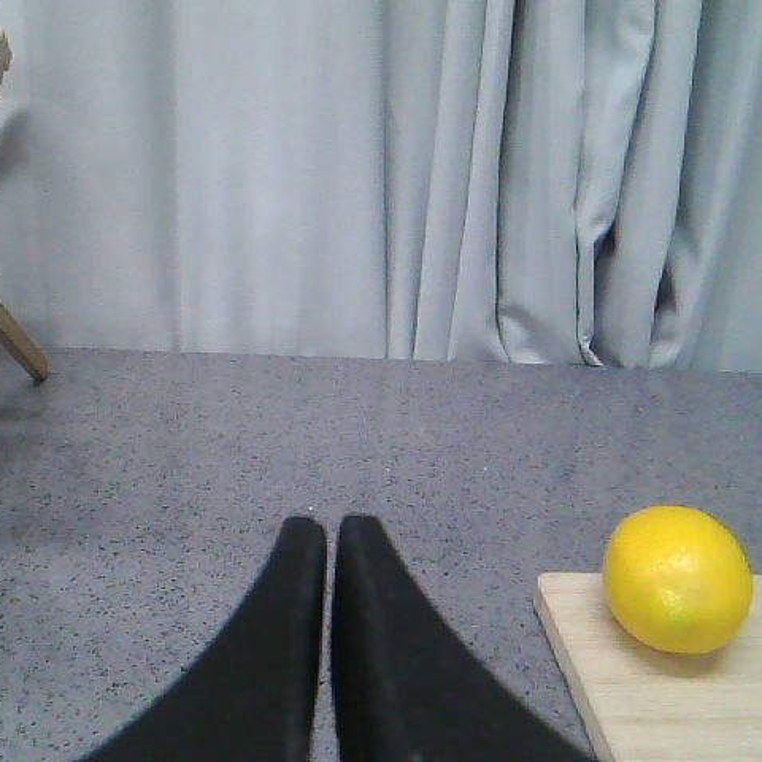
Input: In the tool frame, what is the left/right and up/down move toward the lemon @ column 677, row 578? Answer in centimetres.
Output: It's 15.7 cm right and 14.7 cm down in the gripper's frame.
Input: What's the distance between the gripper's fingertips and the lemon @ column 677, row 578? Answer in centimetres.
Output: Looks like 29.0 cm.
